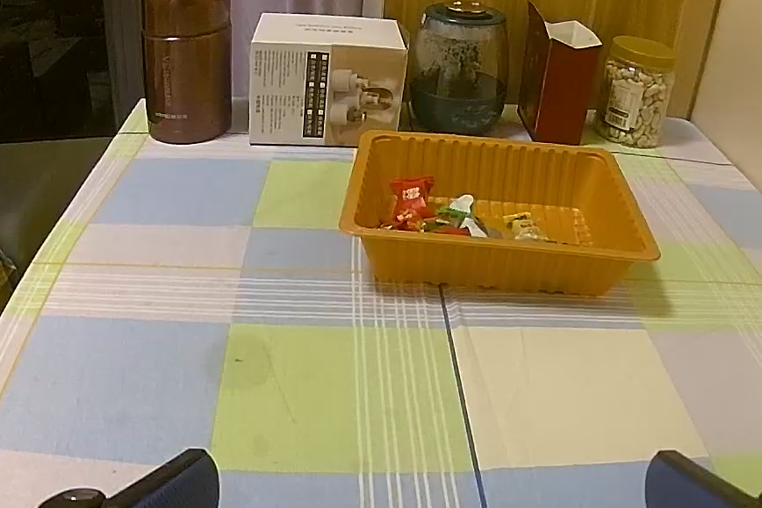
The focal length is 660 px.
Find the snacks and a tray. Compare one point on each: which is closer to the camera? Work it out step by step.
Snacks: pixel (464, 211), depth ~ 63.5 cm
Tray: pixel (618, 260), depth ~ 54.2 cm
Depths: 54.2 < 63.5
Closer to the camera: tray
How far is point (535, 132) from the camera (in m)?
0.844
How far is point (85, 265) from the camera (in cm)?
55.1
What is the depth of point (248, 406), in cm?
44.8
